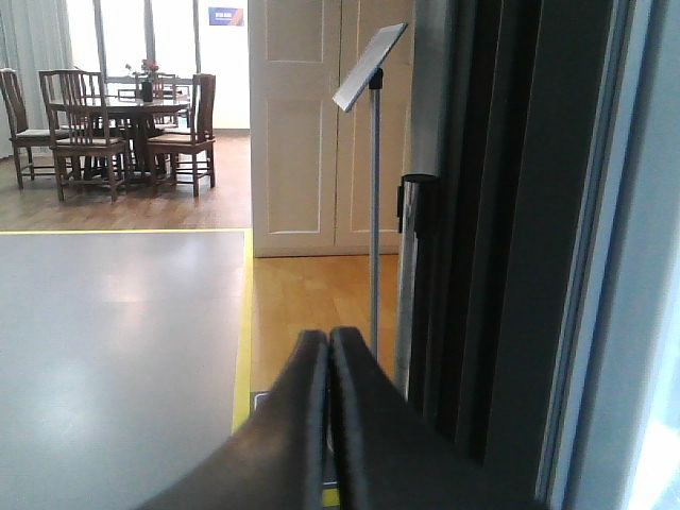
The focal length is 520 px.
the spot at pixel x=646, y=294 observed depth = 28.7 cm.
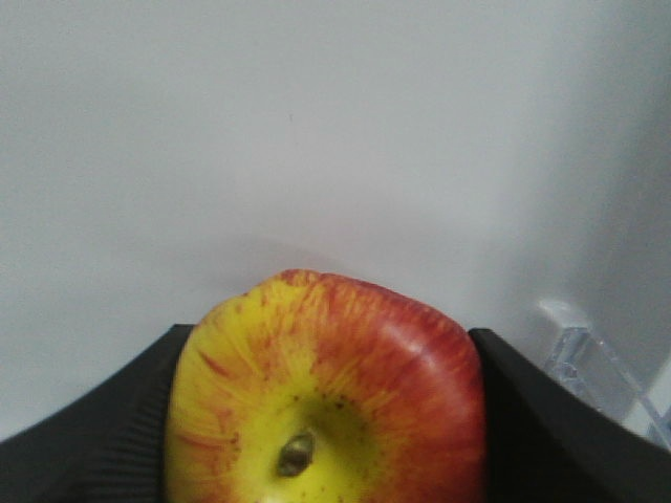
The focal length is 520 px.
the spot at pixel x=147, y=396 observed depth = 8.8 cm.
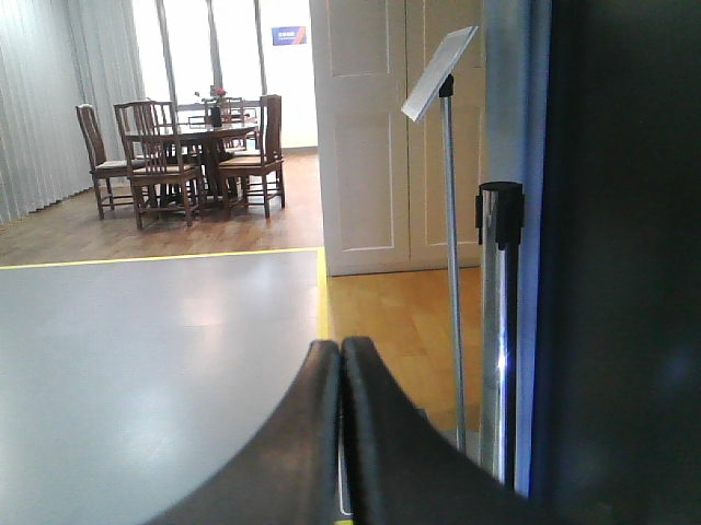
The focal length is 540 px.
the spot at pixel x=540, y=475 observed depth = 121.5 cm.
